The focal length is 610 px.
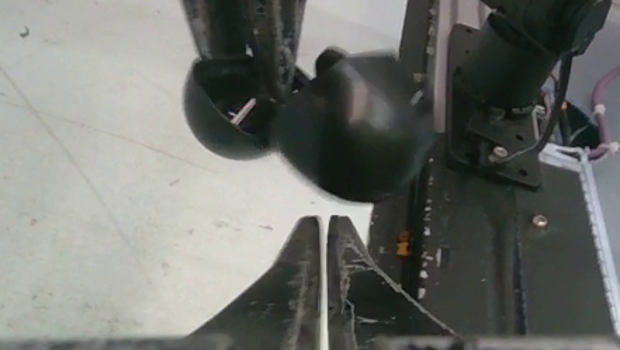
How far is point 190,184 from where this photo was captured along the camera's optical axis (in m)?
0.348

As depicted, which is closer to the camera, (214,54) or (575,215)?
(214,54)

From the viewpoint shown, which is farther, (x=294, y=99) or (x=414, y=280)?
(x=414, y=280)

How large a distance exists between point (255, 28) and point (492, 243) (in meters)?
0.278

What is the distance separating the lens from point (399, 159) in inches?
4.50

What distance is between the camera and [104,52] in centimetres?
41.1

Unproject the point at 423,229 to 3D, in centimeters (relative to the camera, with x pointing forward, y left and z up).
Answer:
(36.6, -6.9, -3.3)

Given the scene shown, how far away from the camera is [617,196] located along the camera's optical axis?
43.9 cm

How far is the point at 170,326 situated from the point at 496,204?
22.3cm

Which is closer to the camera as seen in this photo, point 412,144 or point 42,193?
point 412,144

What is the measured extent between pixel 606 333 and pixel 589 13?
19.4 cm

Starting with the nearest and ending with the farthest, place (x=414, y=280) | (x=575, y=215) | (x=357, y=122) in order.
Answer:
(x=357, y=122) → (x=414, y=280) → (x=575, y=215)

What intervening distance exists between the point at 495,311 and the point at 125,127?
0.788ft

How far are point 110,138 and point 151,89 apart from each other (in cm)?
5.4

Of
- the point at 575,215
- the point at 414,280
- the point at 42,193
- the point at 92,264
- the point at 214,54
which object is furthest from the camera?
the point at 575,215

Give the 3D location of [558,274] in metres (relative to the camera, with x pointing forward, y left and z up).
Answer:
(0.362, -0.151, -0.060)

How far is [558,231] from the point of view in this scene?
390mm

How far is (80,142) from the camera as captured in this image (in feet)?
1.146

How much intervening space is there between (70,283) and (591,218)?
0.329m

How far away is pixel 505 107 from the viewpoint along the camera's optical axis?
45.1cm

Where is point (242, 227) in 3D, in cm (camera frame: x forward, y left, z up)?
(33.6, 3.7, -2.8)

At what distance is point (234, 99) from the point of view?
121 mm

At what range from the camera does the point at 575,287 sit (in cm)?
35.9
